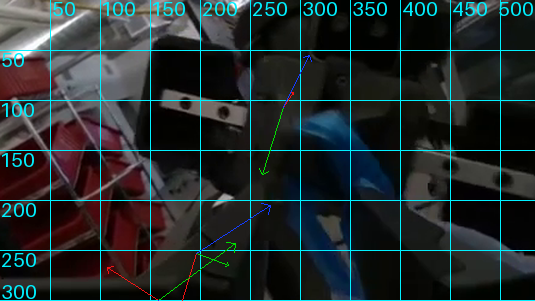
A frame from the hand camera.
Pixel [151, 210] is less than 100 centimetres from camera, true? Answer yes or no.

no

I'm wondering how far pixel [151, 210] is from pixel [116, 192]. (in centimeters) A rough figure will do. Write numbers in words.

forty-four centimetres

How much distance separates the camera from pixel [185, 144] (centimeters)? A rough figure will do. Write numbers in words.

twenty centimetres

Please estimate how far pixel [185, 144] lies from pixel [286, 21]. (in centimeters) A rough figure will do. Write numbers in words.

eight centimetres

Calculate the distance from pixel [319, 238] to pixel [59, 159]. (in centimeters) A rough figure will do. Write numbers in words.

two hundred thirty-eight centimetres

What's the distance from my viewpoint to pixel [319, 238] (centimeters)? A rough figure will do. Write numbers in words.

twelve centimetres

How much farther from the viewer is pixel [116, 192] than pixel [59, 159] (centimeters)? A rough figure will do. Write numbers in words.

forty centimetres

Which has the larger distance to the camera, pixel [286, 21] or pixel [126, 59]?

pixel [126, 59]

